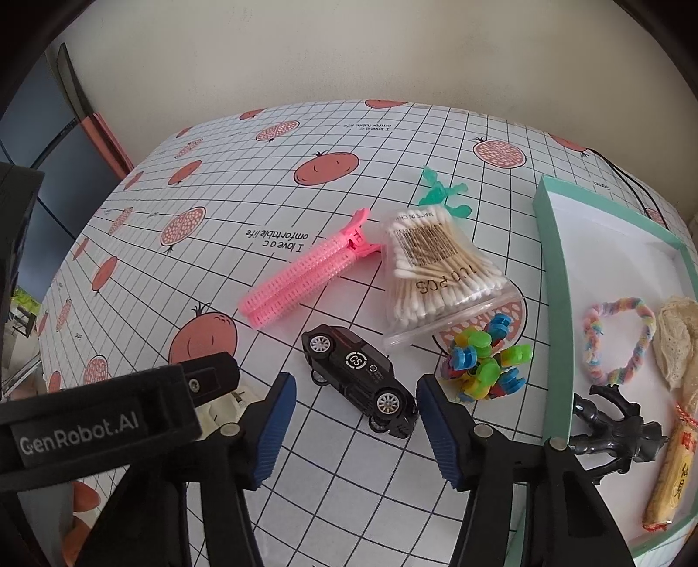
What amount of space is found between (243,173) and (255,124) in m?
0.194

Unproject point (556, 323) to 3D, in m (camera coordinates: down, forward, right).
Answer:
(0.010, 0.131, 0.126)

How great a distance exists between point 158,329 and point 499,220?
31.3 cm

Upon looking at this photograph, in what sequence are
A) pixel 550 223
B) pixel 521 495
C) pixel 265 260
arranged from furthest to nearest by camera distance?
pixel 265 260
pixel 550 223
pixel 521 495

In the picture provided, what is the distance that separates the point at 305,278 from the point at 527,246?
6.67 inches

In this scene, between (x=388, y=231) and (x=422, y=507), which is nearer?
(x=422, y=507)

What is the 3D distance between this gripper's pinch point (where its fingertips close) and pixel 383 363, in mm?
16

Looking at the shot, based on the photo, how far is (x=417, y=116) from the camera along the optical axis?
0.299 metres

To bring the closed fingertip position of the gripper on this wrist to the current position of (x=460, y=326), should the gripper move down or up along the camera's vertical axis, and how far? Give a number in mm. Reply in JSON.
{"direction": "up", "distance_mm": 25}

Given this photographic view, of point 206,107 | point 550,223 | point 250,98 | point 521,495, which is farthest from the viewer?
point 206,107

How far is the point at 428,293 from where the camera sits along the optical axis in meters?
0.140

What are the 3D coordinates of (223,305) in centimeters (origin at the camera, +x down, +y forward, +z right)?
(-0.1, 19.5, -10.3)

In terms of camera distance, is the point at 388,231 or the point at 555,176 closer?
the point at 388,231

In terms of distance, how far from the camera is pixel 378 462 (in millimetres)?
128

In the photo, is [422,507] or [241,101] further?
[241,101]

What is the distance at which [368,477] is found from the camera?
0.125m

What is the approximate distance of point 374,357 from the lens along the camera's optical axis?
0.428ft

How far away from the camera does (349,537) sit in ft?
0.354

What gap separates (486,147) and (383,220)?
178mm

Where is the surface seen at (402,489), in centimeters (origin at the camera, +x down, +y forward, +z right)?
(9.7, 11.8, 2.6)

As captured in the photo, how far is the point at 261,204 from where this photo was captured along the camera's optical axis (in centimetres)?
24.8

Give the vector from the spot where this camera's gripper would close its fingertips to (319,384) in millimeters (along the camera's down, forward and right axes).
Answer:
(9, 25, -21)

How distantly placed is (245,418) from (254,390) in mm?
85

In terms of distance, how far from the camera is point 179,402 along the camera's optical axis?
0.053 metres

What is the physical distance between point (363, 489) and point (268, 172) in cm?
32.1

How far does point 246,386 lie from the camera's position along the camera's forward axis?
161mm

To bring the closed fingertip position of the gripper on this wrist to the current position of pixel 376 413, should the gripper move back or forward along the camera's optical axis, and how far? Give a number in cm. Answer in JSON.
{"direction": "back", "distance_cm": 1.8}
